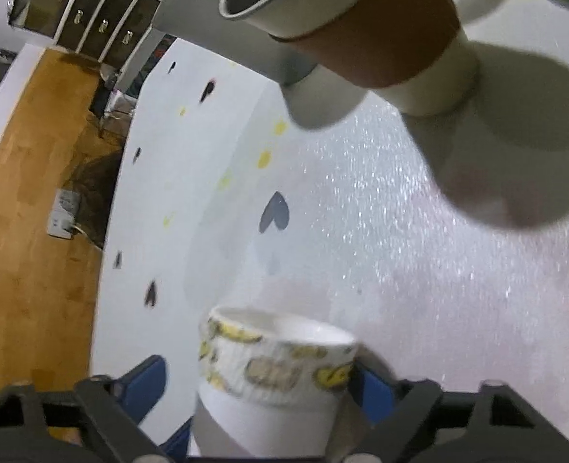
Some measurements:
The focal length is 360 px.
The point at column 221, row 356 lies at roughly 0.125 m from the camera.
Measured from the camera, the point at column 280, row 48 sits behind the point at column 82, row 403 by 0.162 m.
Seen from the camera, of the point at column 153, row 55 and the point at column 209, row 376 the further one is the point at column 153, row 55.
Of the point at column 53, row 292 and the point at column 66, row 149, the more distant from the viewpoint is the point at column 66, row 149.
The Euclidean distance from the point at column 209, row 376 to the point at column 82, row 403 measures 0.063 m.
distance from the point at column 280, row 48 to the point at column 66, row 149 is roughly 1.178 m
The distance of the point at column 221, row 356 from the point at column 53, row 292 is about 1.092 m.
